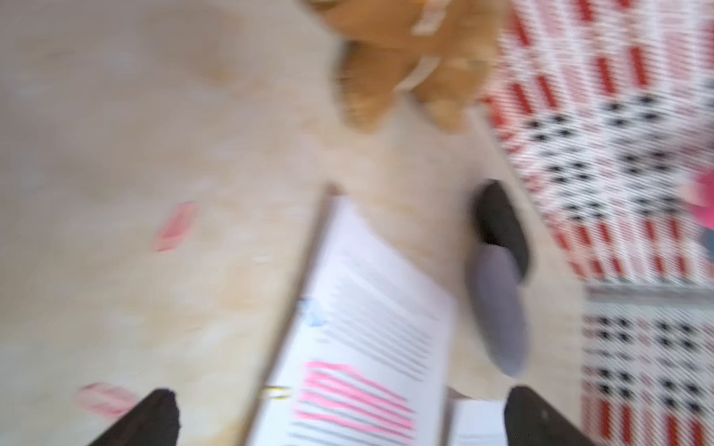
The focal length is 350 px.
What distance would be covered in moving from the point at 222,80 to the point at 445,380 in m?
0.334

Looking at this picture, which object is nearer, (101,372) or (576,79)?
(101,372)

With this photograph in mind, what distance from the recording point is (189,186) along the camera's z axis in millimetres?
194

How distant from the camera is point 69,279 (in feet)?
0.499

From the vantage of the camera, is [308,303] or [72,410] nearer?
[72,410]

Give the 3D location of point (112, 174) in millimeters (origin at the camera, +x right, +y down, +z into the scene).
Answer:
(-123, -23, 167)

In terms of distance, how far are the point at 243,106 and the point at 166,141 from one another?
0.056 metres

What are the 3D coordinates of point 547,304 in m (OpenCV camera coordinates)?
(0.330, 0.132, 0.630)

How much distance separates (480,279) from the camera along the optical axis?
15.94 inches

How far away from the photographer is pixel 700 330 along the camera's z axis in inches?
29.48

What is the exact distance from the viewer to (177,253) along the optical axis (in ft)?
0.613

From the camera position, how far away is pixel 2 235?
137 mm

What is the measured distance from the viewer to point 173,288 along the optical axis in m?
0.184

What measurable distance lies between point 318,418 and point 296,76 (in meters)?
0.233

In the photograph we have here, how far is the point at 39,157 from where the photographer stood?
147 mm

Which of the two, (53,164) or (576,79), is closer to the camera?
(53,164)

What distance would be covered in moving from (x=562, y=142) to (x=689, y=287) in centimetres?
47.2

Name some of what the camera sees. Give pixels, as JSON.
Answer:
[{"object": "loose pink wire paperclip", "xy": [174, 228]}]
